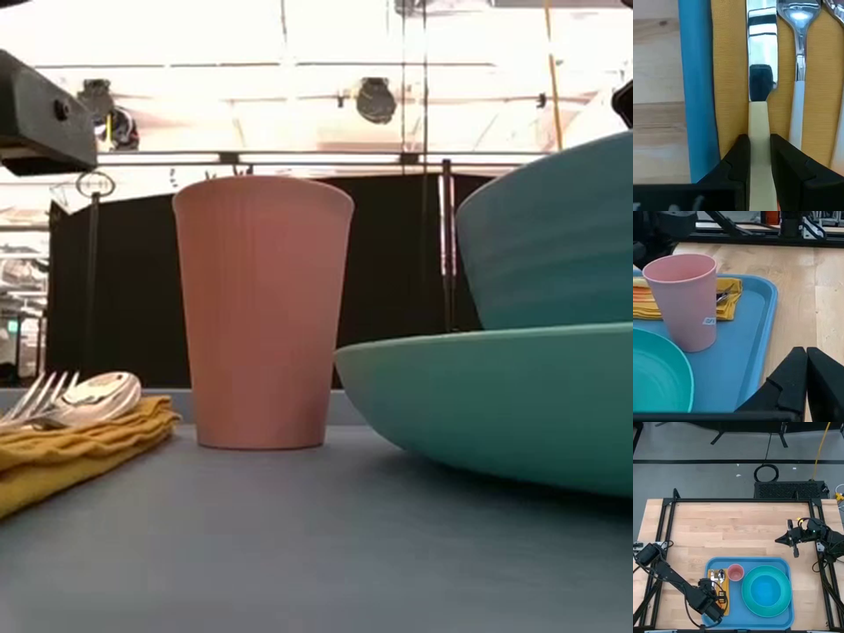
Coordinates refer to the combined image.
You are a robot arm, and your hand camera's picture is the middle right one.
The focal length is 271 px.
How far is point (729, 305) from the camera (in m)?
0.430
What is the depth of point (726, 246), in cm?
68.4
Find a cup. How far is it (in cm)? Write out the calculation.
Position in the image: (682, 298)
Opposite edges: (657, 303), (716, 303)
Size in pixels = 716 - 657 = 59 px
Actual size: about 6.5 cm
Distance from the camera = focal length * actual size / size in pixels = 271 * 6.5 / 59 = 29.9 cm
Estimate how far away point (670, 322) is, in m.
0.325
